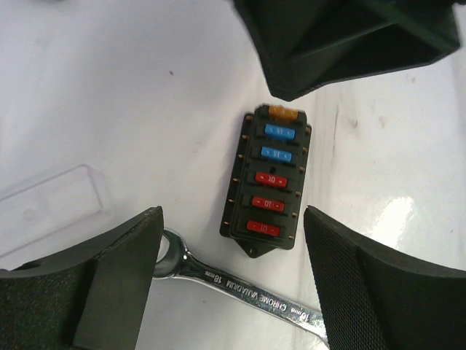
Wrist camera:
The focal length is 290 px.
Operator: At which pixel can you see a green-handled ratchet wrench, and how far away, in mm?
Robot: no green-handled ratchet wrench in view
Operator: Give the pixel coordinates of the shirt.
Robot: no shirt in view
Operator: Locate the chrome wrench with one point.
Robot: column 247, row 288
